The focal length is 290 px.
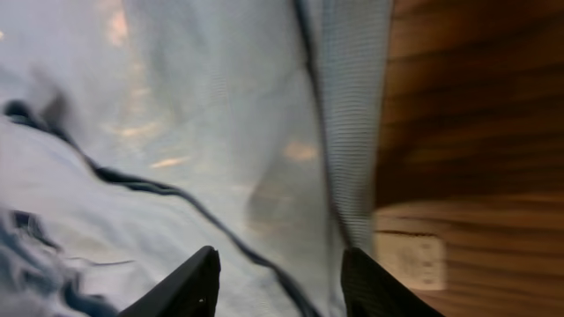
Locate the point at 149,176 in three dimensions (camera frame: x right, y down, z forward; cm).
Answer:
(-6.3, 0.9, 13.8)

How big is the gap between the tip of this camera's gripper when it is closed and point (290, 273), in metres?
0.041

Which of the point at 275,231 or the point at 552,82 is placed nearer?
the point at 552,82

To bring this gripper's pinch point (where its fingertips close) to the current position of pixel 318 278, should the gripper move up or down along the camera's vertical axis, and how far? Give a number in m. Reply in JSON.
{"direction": "down", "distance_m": 0.019}

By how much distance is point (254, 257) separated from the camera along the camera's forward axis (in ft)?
0.445

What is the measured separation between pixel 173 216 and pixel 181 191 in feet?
0.060

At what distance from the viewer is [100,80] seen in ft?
0.405

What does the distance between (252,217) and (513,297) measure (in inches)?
3.93

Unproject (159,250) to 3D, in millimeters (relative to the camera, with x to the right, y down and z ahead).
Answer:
(-68, 53, 161)

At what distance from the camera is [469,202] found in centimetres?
9.0

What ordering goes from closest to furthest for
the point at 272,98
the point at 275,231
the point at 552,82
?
the point at 552,82 < the point at 272,98 < the point at 275,231

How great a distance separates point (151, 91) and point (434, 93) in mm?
103

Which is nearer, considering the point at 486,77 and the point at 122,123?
the point at 486,77

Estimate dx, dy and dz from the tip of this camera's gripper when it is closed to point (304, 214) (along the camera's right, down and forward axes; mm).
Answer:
(10, -12, 19)

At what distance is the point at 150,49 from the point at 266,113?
2.02 inches

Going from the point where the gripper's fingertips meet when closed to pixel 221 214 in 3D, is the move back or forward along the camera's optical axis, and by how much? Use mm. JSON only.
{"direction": "forward", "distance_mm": 37}

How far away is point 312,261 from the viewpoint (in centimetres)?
12.3

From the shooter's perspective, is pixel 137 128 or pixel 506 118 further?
pixel 137 128

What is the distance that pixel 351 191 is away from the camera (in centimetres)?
10.3

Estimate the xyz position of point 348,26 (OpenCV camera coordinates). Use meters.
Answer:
(0.019, -0.036, 0.079)

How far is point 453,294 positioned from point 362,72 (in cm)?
9.1

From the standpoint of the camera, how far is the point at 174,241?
0.152 meters

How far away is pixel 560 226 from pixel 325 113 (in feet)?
0.250

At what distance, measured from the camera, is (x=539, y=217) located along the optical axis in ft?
0.275

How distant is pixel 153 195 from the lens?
143 mm

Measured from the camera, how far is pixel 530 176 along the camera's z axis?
8.0cm

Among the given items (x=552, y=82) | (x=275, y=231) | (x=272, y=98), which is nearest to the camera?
(x=552, y=82)
